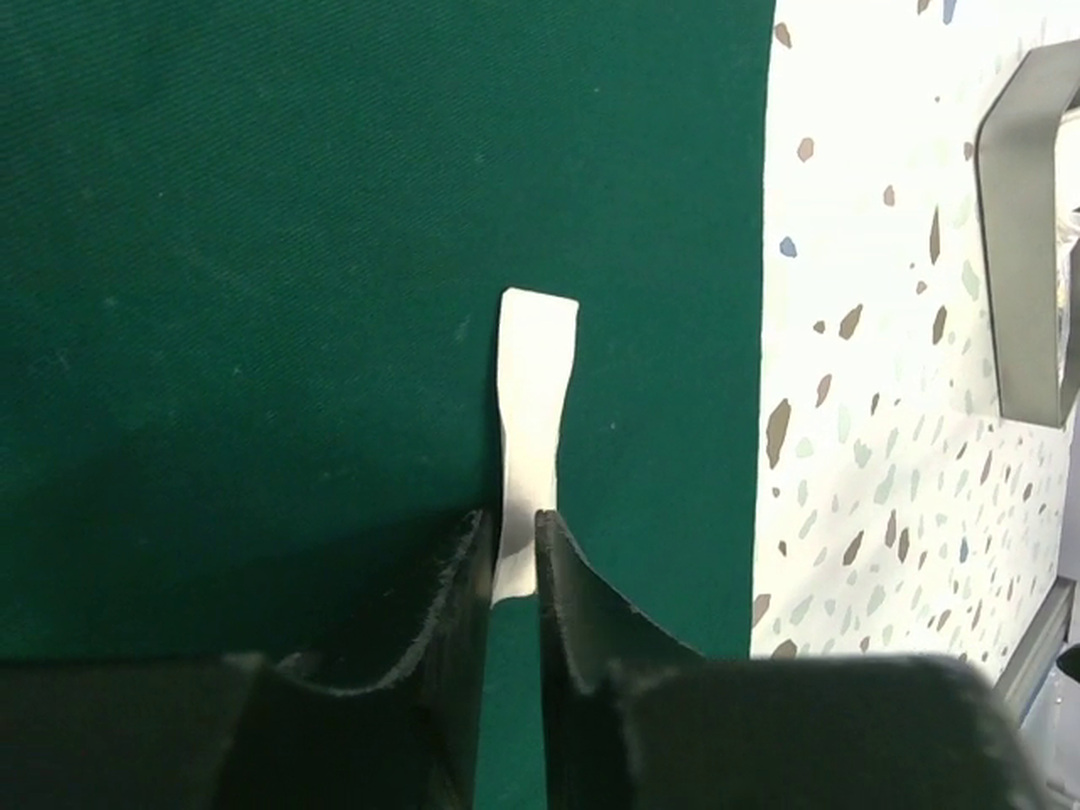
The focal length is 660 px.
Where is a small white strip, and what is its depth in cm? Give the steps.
Location: (537, 324)
Opposite edges: (516, 596), (540, 293)
Span in pixels = sqrt((540 - 516)^2 + (596 - 293)^2) = 304 px
True span: about 7.2 cm
Distance = focal length * true span / span in pixels = 660 * 7.2 / 304 = 15.6 cm
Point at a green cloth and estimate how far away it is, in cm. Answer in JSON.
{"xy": [275, 203], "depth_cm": 10.7}
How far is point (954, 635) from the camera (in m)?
0.426
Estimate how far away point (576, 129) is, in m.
0.145
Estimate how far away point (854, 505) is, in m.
0.286
